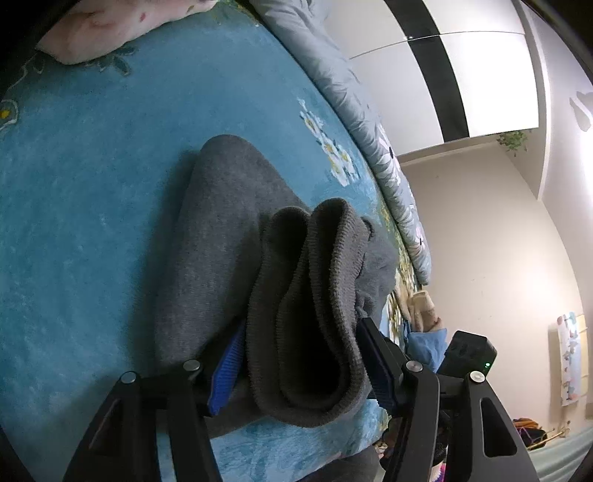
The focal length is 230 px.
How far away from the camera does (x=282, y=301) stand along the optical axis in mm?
120

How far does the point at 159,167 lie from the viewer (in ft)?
0.363

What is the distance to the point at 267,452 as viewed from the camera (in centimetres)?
12.8

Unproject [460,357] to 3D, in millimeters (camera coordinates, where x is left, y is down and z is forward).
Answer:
(-201, 118, 217)

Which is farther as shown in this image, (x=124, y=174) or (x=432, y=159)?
(x=432, y=159)

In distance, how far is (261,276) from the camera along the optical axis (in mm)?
126

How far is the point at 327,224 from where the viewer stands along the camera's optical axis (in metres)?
0.121

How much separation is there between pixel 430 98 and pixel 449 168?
173.1cm

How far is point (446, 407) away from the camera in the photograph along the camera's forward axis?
61 mm

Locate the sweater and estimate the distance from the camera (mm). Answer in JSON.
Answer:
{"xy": [222, 230], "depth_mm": 113}

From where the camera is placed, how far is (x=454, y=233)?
220.5 centimetres

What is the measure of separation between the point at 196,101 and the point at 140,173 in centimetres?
9.1

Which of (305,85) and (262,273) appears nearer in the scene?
(262,273)

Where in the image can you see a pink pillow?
(111, 26)

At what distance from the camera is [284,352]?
0.355ft

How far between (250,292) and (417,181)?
11.134 ft

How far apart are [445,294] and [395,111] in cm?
180.1

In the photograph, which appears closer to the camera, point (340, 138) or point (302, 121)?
point (302, 121)

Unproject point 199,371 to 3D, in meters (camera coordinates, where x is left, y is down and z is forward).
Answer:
(0.036, 0.039, 0.070)
